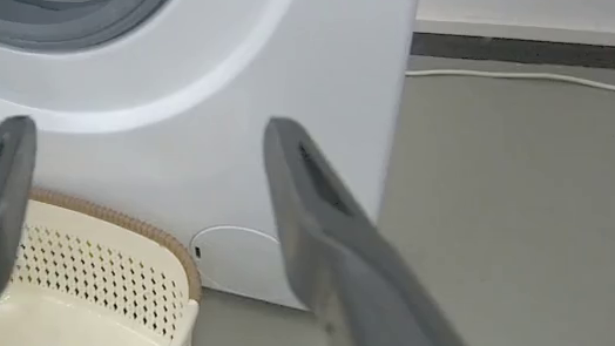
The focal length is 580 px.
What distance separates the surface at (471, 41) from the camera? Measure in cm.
98.8
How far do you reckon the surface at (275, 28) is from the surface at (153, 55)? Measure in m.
0.112
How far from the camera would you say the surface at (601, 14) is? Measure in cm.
94.9
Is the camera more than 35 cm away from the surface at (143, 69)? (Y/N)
Y
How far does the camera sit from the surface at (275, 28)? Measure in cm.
40.3
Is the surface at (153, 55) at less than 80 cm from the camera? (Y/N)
Y
